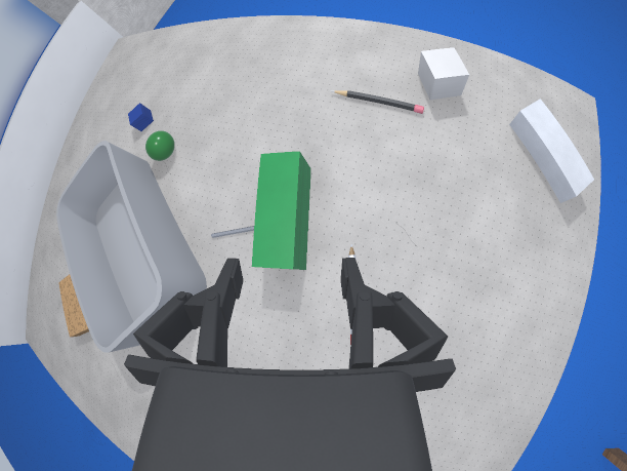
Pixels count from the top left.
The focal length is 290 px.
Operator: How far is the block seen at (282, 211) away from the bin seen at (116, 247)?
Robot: roughly 27.3 centimetres
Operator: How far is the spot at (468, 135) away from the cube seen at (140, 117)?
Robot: roughly 42.7 centimetres
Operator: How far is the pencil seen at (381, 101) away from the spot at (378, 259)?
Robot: roughly 16.8 centimetres
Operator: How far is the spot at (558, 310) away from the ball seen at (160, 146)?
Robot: roughly 49.4 centimetres
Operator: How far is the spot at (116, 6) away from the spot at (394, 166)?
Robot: roughly 186.5 centimetres
